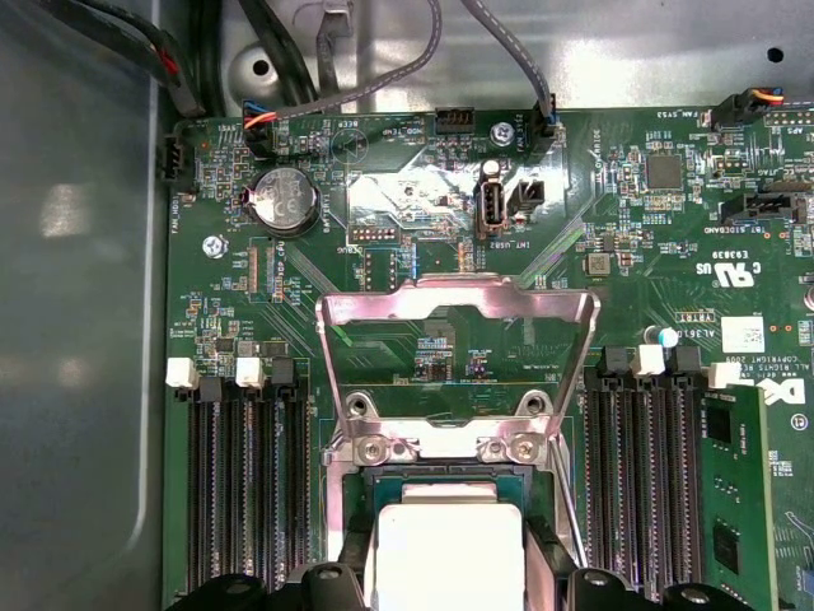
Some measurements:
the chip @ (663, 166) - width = 0.011 m
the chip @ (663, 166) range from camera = 0.162 m
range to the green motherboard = 0.162 m
